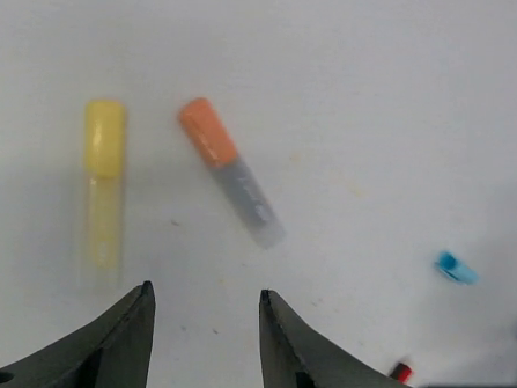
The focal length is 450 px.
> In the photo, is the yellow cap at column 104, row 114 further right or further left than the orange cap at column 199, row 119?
left
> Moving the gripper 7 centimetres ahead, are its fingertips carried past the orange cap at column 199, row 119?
Nope
